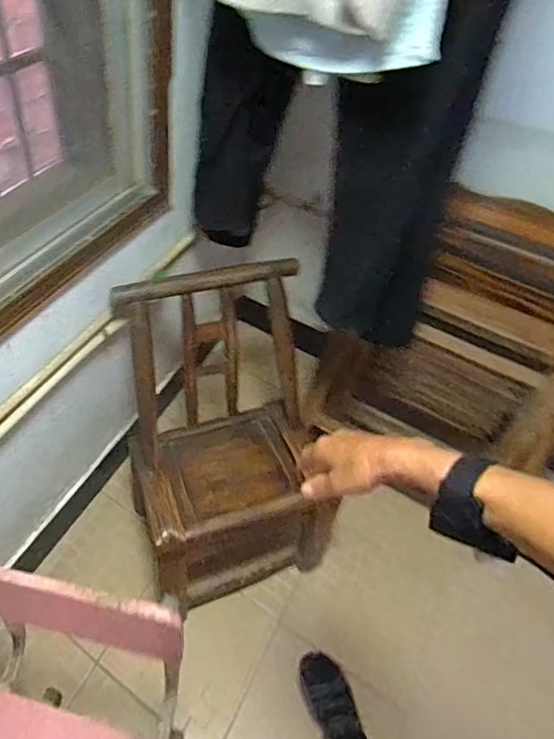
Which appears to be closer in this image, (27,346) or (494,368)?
(27,346)

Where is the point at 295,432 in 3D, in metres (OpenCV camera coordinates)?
(0.031, 0.139, 1.389)

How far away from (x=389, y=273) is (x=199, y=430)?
60.8 cm

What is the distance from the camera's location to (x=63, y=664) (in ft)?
4.257

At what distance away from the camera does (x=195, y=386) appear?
126.9 centimetres

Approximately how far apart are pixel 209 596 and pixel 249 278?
788 mm

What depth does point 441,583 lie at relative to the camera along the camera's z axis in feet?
4.925

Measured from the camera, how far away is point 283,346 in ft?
4.203

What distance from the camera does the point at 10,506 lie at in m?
1.173

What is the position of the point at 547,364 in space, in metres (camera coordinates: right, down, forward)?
(0.582, -0.035, 1.306)

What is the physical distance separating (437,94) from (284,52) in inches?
8.92

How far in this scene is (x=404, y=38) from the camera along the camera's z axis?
62.2 centimetres

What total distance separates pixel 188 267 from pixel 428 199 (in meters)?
0.672

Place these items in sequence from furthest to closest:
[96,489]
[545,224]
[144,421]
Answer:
[96,489]
[545,224]
[144,421]

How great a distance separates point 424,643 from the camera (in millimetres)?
1486

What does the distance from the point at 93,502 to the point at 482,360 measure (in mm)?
1098

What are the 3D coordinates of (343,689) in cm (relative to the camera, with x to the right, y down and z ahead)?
(11.8, 64.4, 129.2)

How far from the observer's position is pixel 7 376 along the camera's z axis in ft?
2.941

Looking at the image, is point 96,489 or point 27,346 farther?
point 96,489

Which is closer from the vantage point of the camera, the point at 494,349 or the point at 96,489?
the point at 494,349

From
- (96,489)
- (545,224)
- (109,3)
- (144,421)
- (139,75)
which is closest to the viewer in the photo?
(109,3)

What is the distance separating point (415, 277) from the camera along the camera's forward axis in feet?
3.265

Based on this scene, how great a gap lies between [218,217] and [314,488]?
0.808 metres
